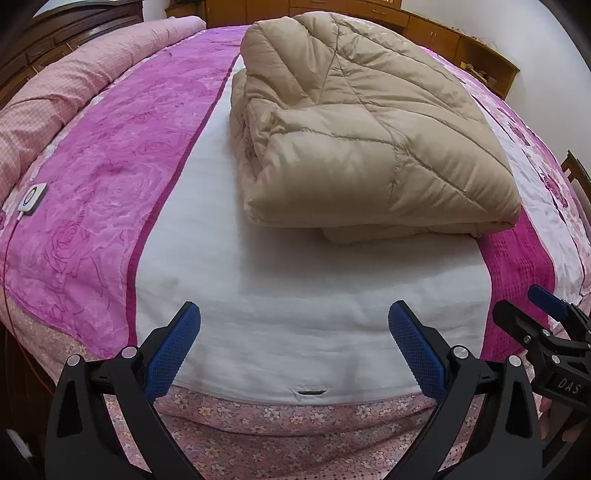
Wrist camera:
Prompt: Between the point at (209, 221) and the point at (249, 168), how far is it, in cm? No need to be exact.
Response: The distance is about 5 centimetres.

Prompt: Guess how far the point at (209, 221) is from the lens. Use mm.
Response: Depth: 170 millimetres.

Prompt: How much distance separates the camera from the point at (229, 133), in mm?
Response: Around 234 millimetres.

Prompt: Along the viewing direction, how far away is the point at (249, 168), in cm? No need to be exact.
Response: Somewhere near 17 centimetres.

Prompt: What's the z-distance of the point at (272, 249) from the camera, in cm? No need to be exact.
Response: It's about 16 centimetres away.

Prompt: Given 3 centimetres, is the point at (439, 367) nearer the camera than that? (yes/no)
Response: no

